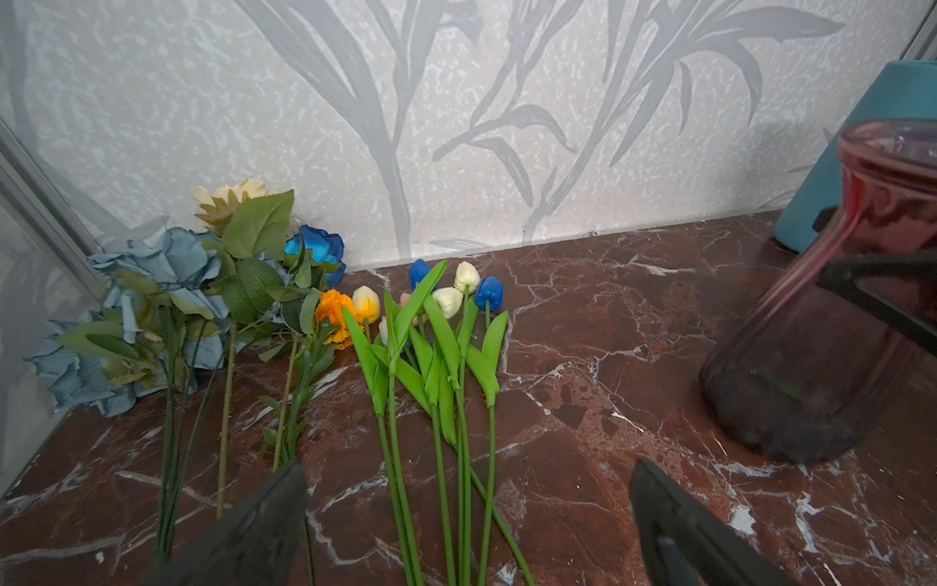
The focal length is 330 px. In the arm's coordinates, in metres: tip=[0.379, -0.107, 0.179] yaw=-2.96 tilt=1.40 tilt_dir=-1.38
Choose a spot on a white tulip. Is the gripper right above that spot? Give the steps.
White tulip: pixel (466, 273)
Going straight down, the gripper lands: below the picture
Gap right in the picture ≈ 0.001 m
Gap up in the picture ≈ 0.301 m
Picture right, in the arm's axes = (cos(yaw), sin(yaw)) = (cos(-2.96), sin(-2.96)) = (-0.984, -0.181)
Picture up, in the arm's axes = (-sin(yaw), cos(yaw)) = (0.181, -0.984)
Move = gap right × picture right + gap up × picture up = 0.001 × (-0.984, -0.181) + 0.301 × (0.181, -0.984) = (0.053, -0.296) m
New position = tip + move = (0.379, -0.107) + (0.053, -0.296) = (0.432, -0.403) m
Distance to move = √(0.053² + (-0.296)²) = 0.301 m
Lined up (within 0.02 m)? 0.301 ≥ 0.02, so no
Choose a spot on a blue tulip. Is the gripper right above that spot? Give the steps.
Blue tulip: pixel (489, 291)
Going straight down, the gripper lands: below the picture
Gap right in the picture ≈ 0.028 m
Gap up in the picture ≈ 0.266 m
Picture right, in the arm's axes = (cos(yaw), sin(yaw)) = (cos(-2.96), sin(-2.96)) = (-0.984, -0.181)
Picture up, in the arm's axes = (-sin(yaw), cos(yaw)) = (0.181, -0.984)
Move = gap right × picture right + gap up × picture up = 0.028 × (-0.984, -0.181) + 0.266 × (0.181, -0.984) = (0.021, -0.267) m
New position = tip + move = (0.379, -0.107) + (0.021, -0.267) = (0.400, -0.374) m
Distance to move = √(0.021² + (-0.267)²) = 0.268 m
Lined up (within 0.02 m)? 0.268 ≥ 0.02, so no
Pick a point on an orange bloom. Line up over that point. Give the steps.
Orange bloom: pixel (333, 300)
Going straight down, the gripper lands: below the picture
Gap right in the picture ≈ -0.140 m
Gap up in the picture ≈ 0.230 m
Picture right, in the arm's axes = (cos(yaw), sin(yaw)) = (cos(-2.96), sin(-2.96)) = (-0.984, -0.181)
Picture up, in the arm's axes = (-sin(yaw), cos(yaw)) = (0.181, -0.984)
Move = gap right × picture right + gap up × picture up = -0.140 × (-0.984, -0.181) + 0.230 × (0.181, -0.984) = (0.179, -0.201) m
New position = tip + move = (0.379, -0.107) + (0.179, -0.201) = (0.558, -0.308) m
Distance to move = √(0.179² + (-0.201)²) = 0.269 m
Lined up before moving (within 0.02 m)? 0.269 ≥ 0.02, so no
